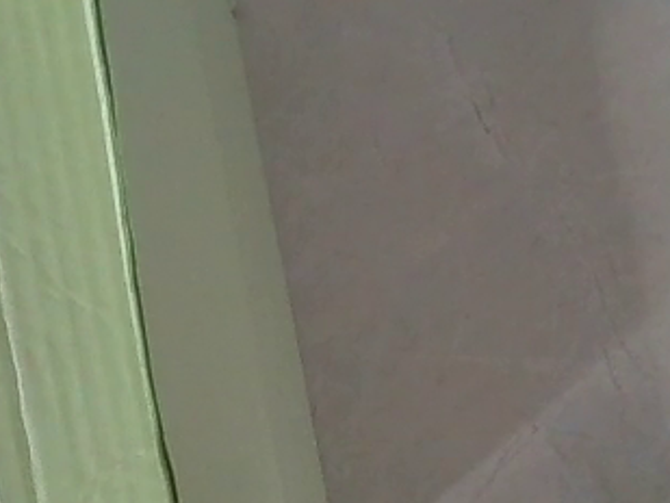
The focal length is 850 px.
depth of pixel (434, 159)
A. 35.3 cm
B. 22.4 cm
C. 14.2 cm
B
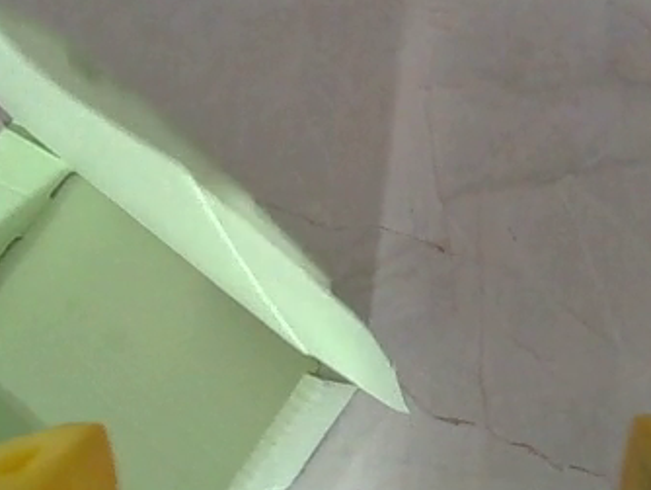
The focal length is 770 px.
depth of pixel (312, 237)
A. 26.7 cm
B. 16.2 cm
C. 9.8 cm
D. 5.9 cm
A
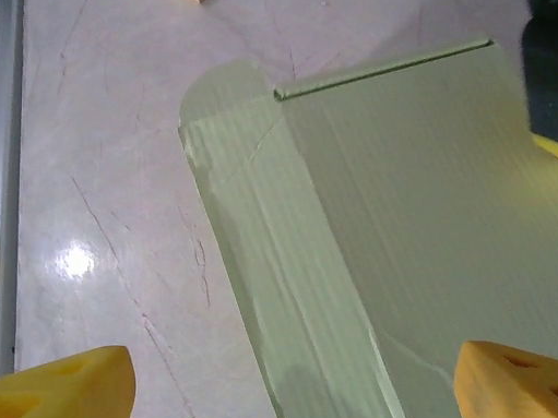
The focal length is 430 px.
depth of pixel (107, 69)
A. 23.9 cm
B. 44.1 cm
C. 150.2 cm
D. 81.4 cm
A
